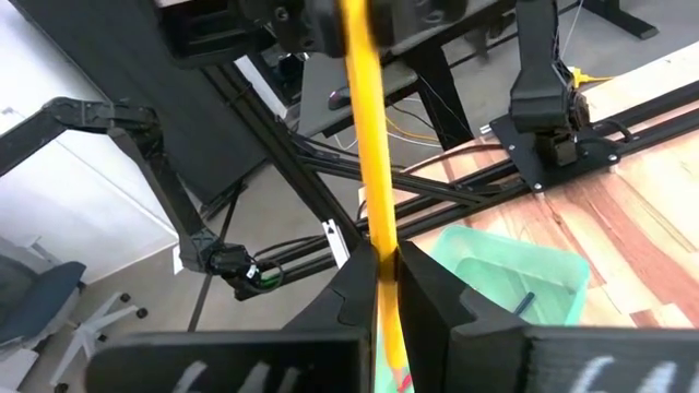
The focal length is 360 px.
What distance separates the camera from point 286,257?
73.7cm

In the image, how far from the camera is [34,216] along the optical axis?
2.62 metres

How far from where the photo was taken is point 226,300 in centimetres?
224.5

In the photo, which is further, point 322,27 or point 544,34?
point 544,34

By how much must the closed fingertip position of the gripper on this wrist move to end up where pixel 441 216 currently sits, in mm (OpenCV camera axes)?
(135, 15, 493)

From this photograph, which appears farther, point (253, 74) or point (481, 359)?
point (253, 74)

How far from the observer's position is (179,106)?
282.5 cm

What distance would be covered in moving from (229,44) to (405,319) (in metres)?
0.12

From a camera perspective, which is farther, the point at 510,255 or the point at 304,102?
the point at 304,102

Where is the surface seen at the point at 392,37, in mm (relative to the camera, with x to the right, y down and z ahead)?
(9, -38, 84)

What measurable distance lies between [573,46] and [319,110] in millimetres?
2018

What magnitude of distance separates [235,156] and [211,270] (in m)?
2.66

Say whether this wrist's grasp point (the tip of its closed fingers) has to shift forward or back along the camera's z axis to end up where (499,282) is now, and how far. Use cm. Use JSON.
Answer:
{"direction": "forward", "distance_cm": 37.8}

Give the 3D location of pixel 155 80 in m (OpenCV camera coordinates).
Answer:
(-1.554, -0.904, 2.717)

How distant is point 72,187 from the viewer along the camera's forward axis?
257.0 centimetres

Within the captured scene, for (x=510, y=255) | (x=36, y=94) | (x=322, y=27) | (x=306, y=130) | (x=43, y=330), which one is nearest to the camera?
(x=322, y=27)

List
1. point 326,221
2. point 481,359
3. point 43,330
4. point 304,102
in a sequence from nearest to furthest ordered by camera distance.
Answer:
point 481,359 → point 326,221 → point 304,102 → point 43,330

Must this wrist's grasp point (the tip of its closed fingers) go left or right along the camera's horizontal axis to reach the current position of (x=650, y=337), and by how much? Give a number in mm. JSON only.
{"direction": "right", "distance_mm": 18}

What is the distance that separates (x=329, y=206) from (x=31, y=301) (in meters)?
2.61

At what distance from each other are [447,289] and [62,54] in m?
3.24

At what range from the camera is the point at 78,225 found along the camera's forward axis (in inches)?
108.31

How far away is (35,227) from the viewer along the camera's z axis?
267.6 centimetres

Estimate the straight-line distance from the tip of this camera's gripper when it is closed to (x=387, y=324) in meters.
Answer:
0.02

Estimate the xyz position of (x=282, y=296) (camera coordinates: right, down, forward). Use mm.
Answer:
(-421, 567, 2011)

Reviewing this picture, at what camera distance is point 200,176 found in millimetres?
3022

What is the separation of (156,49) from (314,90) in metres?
2.23

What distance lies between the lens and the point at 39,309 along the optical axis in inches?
83.03
